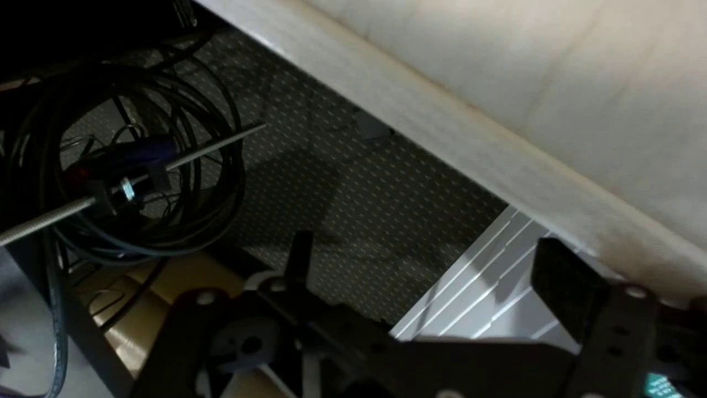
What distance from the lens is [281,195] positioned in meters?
1.11

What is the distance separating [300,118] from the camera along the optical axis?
3.185 ft

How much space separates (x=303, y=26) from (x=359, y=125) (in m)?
0.78

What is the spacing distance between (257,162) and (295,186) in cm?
12.1

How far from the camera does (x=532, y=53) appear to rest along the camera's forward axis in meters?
0.12

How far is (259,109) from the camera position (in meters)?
1.01

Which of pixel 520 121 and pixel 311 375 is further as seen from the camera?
pixel 520 121

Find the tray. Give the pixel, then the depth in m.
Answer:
(442, 126), 0.126 m

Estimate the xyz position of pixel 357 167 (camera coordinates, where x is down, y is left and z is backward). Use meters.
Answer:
(-0.081, -0.004, -0.972)

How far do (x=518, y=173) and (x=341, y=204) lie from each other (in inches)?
36.37

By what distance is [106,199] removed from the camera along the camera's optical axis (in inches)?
9.34

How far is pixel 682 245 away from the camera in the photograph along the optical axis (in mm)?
121

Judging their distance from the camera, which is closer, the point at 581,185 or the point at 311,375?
the point at 311,375

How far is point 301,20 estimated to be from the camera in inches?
4.94

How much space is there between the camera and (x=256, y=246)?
1.25 meters

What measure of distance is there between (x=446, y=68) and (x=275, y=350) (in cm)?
10.0

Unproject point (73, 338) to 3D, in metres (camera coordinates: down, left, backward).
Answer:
(0.081, 0.166, -0.238)

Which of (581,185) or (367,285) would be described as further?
(367,285)
